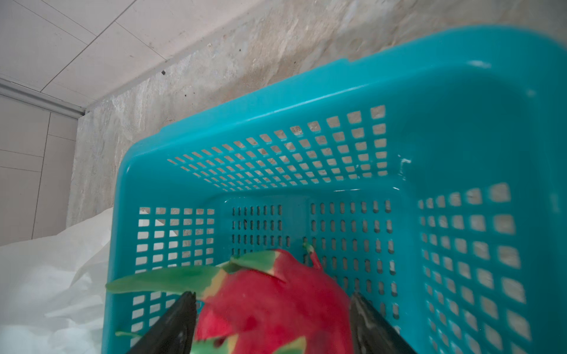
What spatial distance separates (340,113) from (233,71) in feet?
0.76

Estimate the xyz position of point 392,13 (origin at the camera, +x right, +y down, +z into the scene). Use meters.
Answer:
(0.107, -0.148, 0.180)

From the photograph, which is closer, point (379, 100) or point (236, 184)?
point (379, 100)

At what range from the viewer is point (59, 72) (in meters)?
0.41

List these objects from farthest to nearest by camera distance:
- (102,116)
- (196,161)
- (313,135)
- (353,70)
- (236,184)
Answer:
(102,116) > (236,184) > (196,161) > (313,135) > (353,70)

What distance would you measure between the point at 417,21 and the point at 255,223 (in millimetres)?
230

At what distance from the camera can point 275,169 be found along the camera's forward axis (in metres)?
0.17

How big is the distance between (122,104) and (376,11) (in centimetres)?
49.4

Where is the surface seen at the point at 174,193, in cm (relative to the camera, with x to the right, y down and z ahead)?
(-10.2, 0.5, 20.3)

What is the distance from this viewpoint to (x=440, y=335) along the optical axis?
126 mm

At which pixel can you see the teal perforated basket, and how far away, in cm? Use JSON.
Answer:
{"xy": [276, 107], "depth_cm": 10.6}

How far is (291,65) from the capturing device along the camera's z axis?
22.9 cm

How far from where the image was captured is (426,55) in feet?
0.24

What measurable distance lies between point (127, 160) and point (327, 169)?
17.2 centimetres

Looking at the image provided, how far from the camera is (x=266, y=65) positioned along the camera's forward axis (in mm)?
249

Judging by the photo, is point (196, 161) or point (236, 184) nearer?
point (196, 161)

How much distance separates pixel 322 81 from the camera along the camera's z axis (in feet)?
0.31

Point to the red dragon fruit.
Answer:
[276, 285]

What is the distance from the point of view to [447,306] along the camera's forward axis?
0.12m
